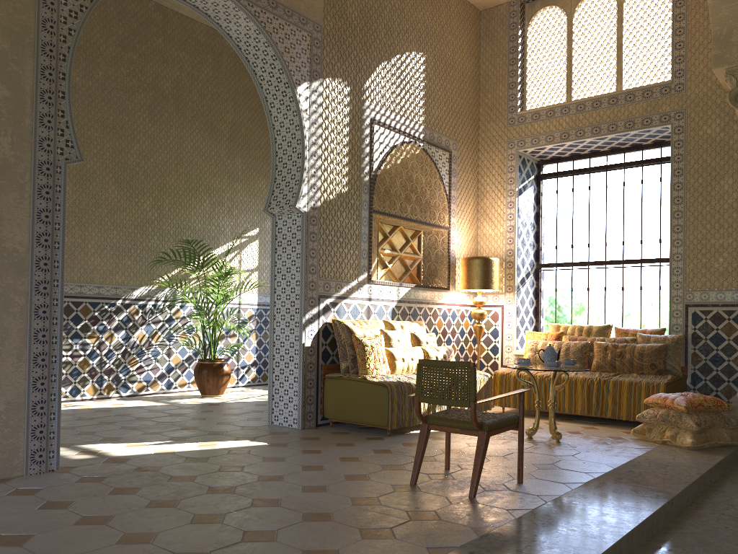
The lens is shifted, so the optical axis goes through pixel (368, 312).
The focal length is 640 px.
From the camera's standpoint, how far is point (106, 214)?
12.2m

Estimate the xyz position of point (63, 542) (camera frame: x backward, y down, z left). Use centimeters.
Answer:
(-438, 157, 210)

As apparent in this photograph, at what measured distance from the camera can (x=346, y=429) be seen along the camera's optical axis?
30.1 feet

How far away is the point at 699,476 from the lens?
6.69m

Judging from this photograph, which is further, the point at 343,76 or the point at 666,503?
the point at 343,76

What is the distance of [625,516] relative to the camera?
521 cm

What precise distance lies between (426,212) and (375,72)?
257 centimetres

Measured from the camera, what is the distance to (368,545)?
4411 mm

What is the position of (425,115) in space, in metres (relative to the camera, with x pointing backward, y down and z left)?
(-11.56, -3.56, -1.02)

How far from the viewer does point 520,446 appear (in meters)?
6.23

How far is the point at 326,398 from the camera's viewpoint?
9.30 meters

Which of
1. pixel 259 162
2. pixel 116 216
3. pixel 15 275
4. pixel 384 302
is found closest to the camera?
pixel 15 275

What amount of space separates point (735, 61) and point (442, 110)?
4.80m

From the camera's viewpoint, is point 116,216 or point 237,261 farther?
point 237,261

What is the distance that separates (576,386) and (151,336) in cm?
823

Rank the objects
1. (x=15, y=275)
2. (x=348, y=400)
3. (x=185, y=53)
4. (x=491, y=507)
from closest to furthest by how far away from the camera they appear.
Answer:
(x=491, y=507) < (x=15, y=275) < (x=348, y=400) < (x=185, y=53)

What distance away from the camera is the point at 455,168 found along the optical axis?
12374mm

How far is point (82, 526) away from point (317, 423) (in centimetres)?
486

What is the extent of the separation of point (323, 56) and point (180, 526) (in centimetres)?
719

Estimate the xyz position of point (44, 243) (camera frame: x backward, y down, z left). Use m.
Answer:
(-6.31, -0.68, 3.21)

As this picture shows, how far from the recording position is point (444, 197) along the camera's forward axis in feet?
39.5

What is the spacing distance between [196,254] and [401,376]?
255 inches

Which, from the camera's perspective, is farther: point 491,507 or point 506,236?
point 506,236
